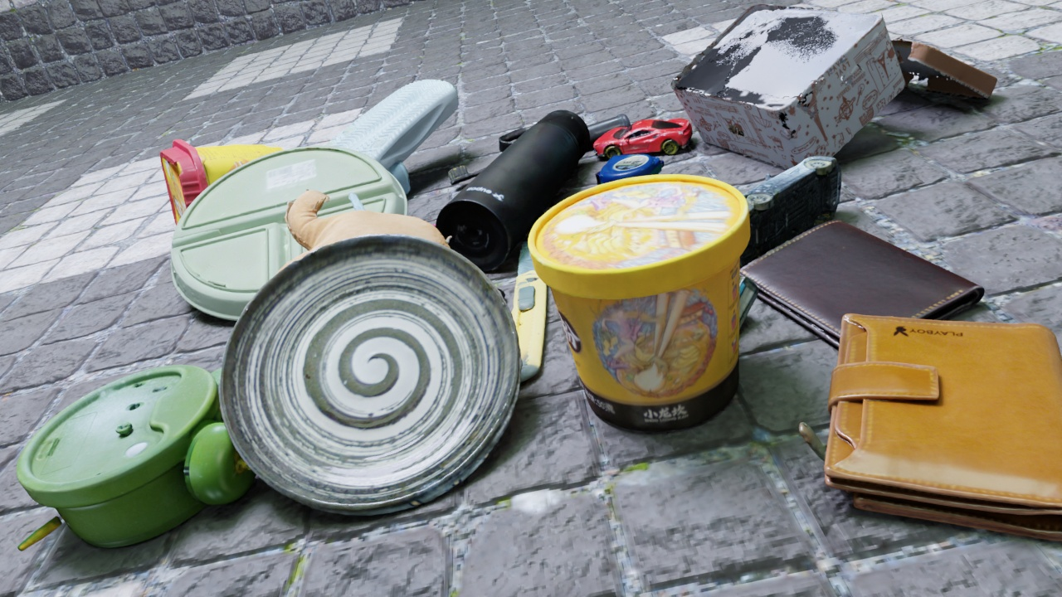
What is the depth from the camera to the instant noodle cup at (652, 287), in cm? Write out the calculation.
Opposite edges: (647, 175), (647, 431)
Real size parallel to the image plane ≈ 14.7 cm
Apparent size = 431 − 175 = 256 px
Focal length ≈ 760 px
Depth = focal length × real size ÷ apparent size = 760 × 14.7 ÷ 256 = 43.6 cm
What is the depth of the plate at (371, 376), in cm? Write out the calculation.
Opposite edges: (221, 376), (520, 376)
Real size parallel to the image plane ≈ 18.1 cm
Apparent size = 520 − 221 = 299 px
Depth = focal length × real size ÷ apparent size = 760 × 18.1 ÷ 299 = 46.0 cm
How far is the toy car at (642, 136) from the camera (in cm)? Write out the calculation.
Opposite edges: (594, 141), (691, 135)
Real size parallel to the image plane ≈ 10.4 cm
Apparent size = √((691 − 594)² + (141 − 135)²) = 97 px
Depth = focal length × real size ÷ apparent size = 760 × 10.4 ÷ 97 = 81.5 cm
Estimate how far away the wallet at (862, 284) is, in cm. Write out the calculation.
Opposite edges: (742, 269), (982, 295)
Real size parallel to the image plane ≈ 15.8 cm
Apparent size = √((982 − 742)² + (295 − 269)²) = 241 px
Depth = focal length × real size ÷ apparent size = 760 × 15.8 ÷ 241 = 49.8 cm
